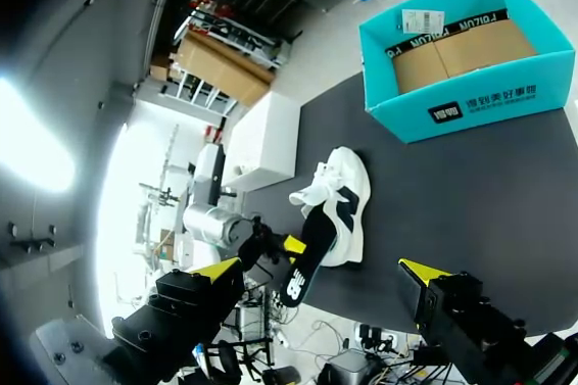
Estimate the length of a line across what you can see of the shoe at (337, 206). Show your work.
Real span ≈ 23.7 cm
Endpoints: (318, 165), (362, 256)
Span in the image = √((362 − 318)² + (256 − 165)²) = 101 px
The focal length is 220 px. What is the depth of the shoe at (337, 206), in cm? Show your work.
Distance = focal length × real span ÷ span in the image = 220 × 23.7 ÷ 101 = 51.6 cm
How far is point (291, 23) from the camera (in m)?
3.56
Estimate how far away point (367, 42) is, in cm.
42.6
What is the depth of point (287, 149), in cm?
73.5
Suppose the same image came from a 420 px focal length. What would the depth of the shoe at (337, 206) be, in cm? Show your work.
Distance = focal length × real span ÷ span in the image = 420 × 23.7 ÷ 101 = 98.6 cm
